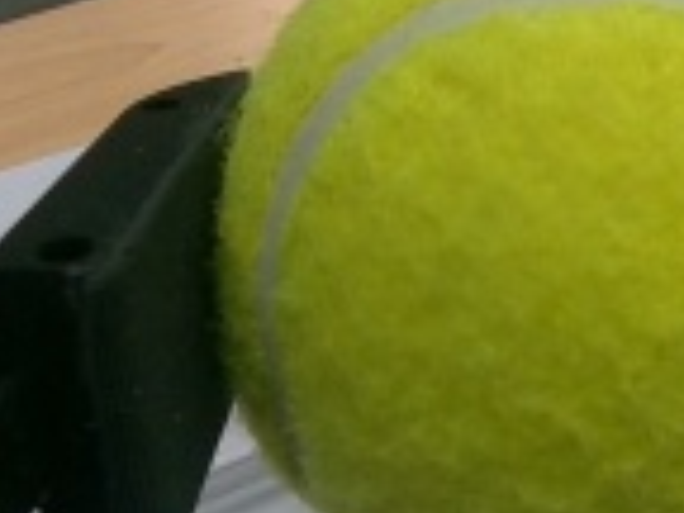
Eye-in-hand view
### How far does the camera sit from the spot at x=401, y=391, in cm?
Roughly 7.8 cm.

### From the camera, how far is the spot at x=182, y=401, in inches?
That's 3.7 in.

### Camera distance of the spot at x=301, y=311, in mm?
83 mm from the camera.

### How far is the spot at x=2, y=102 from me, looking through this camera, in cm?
It's 40.6 cm away.

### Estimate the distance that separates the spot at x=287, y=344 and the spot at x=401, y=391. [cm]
Around 1.2 cm.

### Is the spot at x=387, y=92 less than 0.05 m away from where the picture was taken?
Nope

